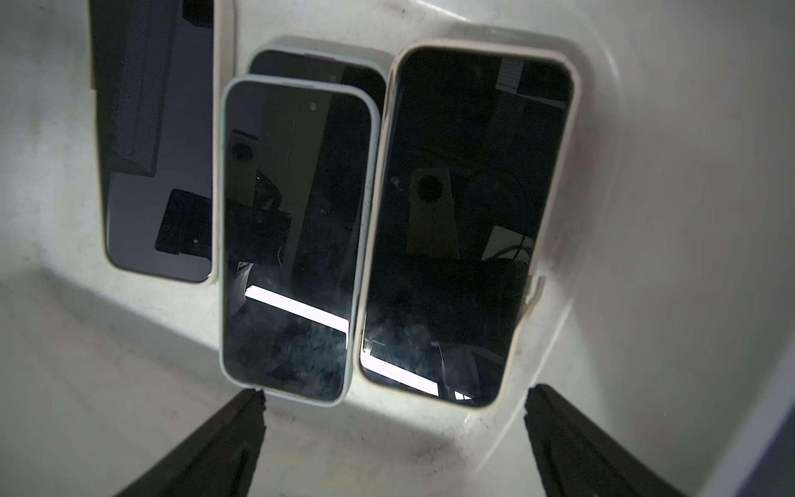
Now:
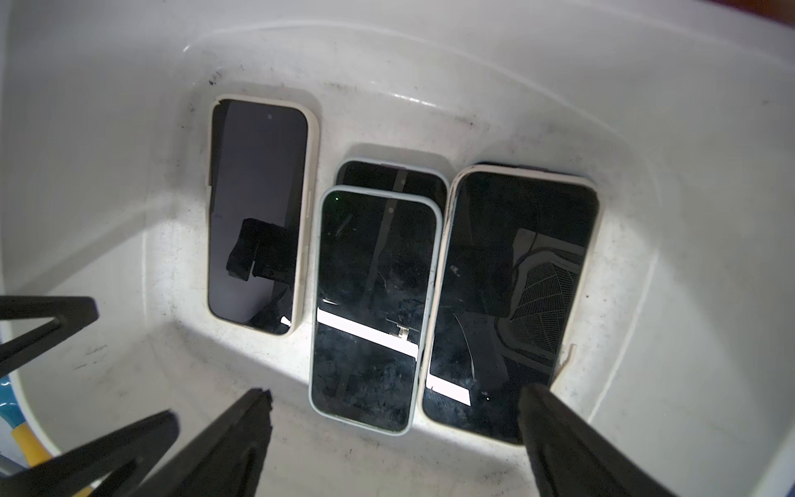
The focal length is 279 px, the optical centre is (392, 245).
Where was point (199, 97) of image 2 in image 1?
out of view
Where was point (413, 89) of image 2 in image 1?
out of view
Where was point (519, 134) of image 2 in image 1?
[461, 24]
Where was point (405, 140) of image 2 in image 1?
[323, 30]
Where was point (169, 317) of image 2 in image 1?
[34, 263]
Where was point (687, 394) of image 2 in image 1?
[643, 330]
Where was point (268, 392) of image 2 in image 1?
[162, 357]
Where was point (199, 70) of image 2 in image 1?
out of view
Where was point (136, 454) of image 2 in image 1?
out of view
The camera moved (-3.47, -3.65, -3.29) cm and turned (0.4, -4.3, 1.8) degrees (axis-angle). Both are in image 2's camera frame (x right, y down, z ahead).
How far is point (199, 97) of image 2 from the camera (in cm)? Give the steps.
Match in image 1: out of view, so can't triangulate
Depth ≈ 19.9 cm
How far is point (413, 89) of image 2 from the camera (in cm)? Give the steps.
Match in image 1: out of view, so can't triangulate
Depth ≈ 16.5 cm
